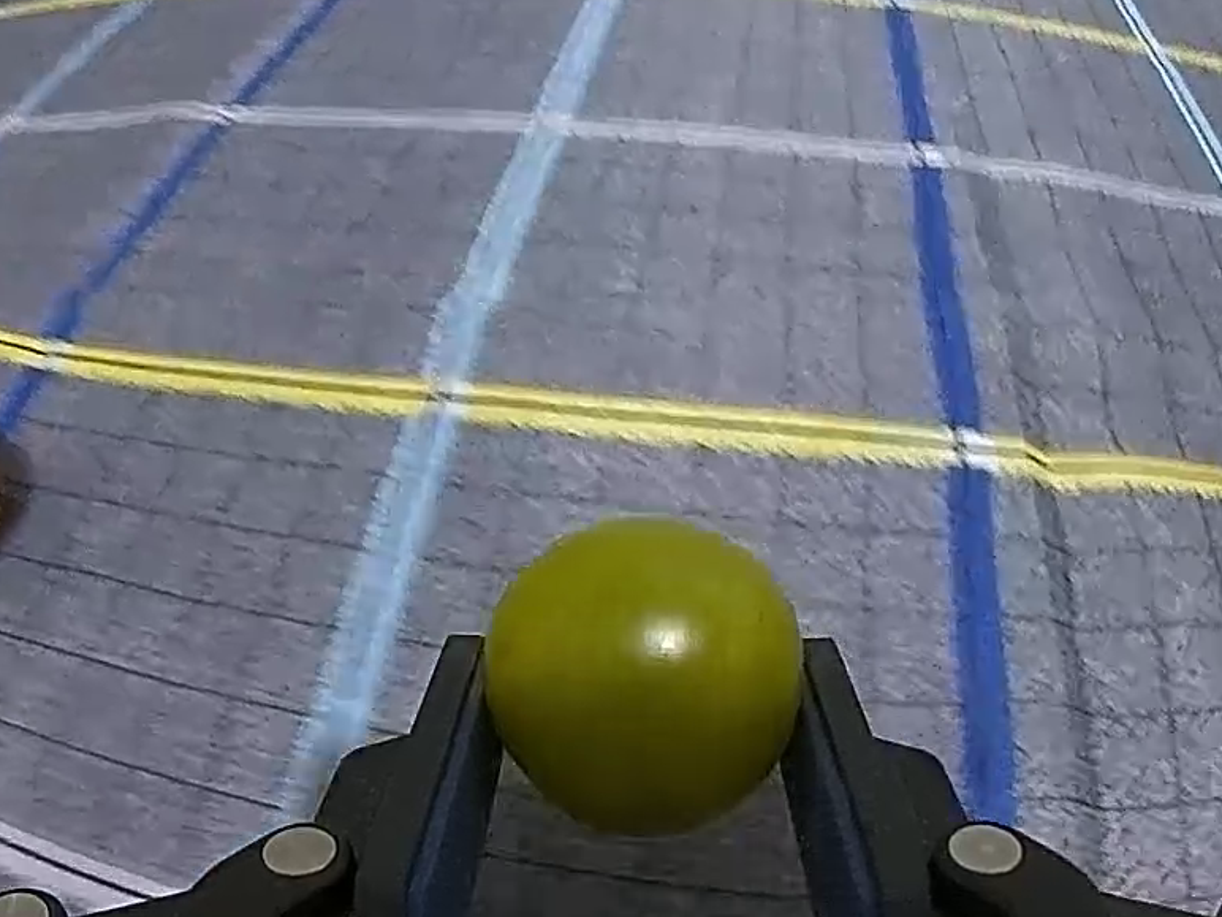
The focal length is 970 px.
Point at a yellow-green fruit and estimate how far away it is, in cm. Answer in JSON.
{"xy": [640, 651], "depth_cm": 9.5}
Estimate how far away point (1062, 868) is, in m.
0.070
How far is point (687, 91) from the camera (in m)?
0.276
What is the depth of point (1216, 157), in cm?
26.1
